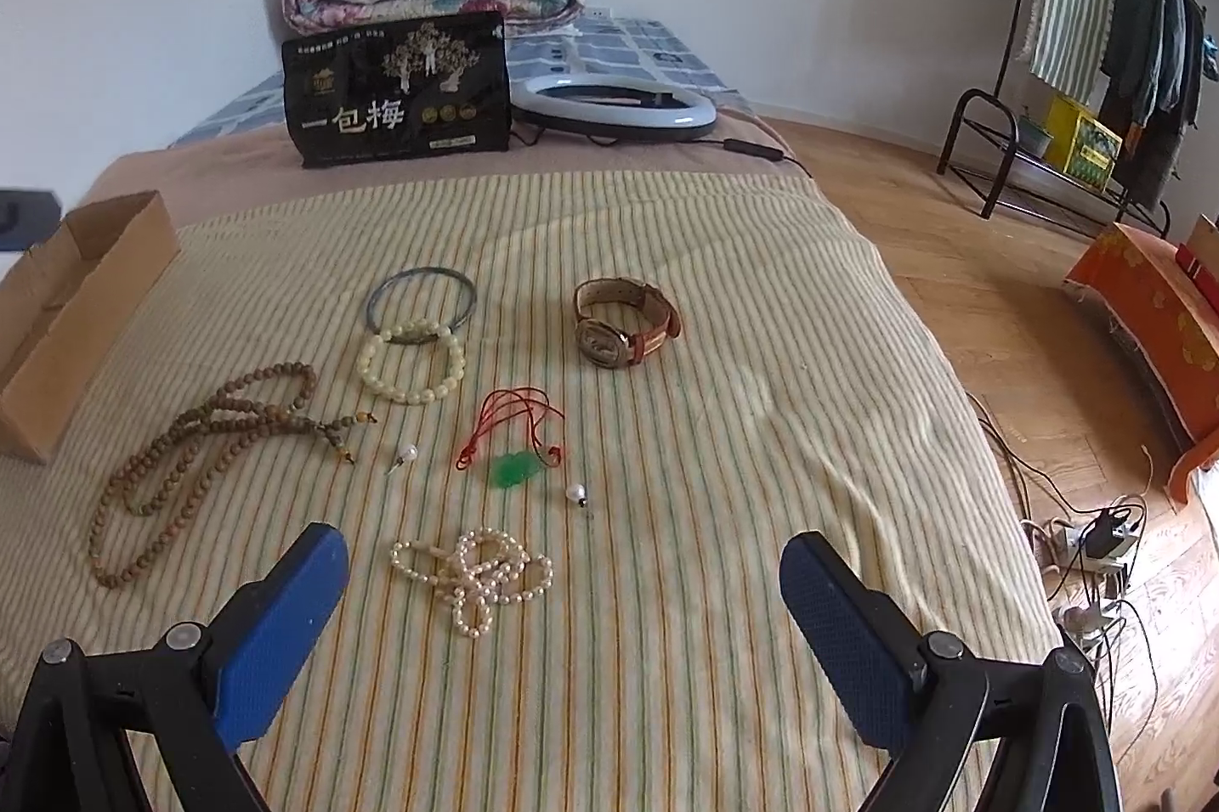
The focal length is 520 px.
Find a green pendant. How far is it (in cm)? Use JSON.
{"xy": [510, 470], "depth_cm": 24.2}
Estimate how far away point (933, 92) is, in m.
1.413
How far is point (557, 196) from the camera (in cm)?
41.7
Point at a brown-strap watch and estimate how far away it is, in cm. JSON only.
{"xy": [609, 347], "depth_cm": 28.4}
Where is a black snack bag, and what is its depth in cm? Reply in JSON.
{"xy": [401, 87], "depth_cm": 44.9}
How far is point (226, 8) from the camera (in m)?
0.740
